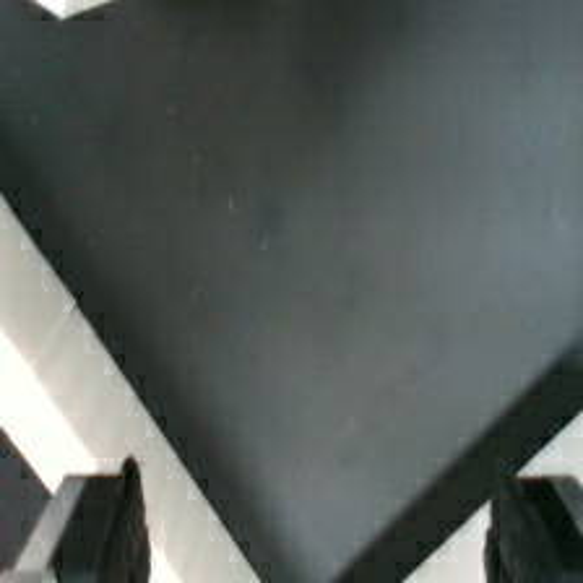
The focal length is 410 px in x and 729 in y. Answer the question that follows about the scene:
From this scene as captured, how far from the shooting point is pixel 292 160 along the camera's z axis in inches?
5.92

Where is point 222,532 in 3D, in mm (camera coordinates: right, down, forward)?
(-34, 64, 190)

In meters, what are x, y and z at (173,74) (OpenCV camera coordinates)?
(-0.043, -0.042, 0.146)

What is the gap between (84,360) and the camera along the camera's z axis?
0.165 m

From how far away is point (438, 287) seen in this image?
0.158m

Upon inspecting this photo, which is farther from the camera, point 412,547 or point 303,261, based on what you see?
point 412,547

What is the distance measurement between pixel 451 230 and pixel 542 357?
0.160 ft

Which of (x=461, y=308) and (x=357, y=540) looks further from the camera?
(x=357, y=540)

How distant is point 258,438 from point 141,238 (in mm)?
69

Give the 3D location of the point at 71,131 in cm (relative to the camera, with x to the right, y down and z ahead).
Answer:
(-8.4, -3.3, 15.5)

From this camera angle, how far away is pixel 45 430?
0.154 meters

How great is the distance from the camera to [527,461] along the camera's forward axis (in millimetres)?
174

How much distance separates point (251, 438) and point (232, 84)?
3.41 inches

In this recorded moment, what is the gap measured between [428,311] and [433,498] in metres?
0.053

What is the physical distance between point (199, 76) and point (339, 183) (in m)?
0.055

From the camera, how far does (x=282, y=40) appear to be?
14.0 centimetres

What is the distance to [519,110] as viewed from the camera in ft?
0.459

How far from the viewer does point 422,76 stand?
14.0 cm

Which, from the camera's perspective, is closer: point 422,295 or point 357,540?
point 422,295

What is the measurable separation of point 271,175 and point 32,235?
3.88 inches

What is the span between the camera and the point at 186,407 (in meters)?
0.181
